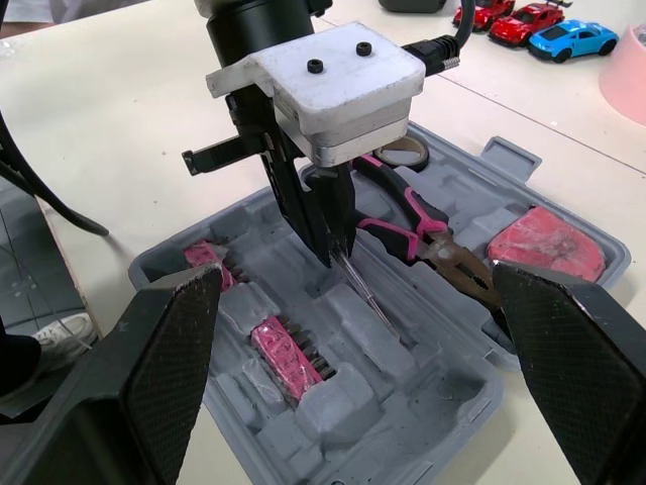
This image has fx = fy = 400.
| closer one (the spot at (424, 452), the small roll at (406, 154)) | spot at (424, 452) |
| estimated depth of the spot at (457, 201) (centimetres) | 28 |
| the spot at (548, 219) observed depth (centimetres) | 26 |
| the spot at (548, 219) ↔ the small roll at (406, 154) distance (centimetres) | 12 |
| depth of the spot at (248, 391) (centimetres) | 20 |
| the spot at (580, 376) depth value (centimetres) | 7 |
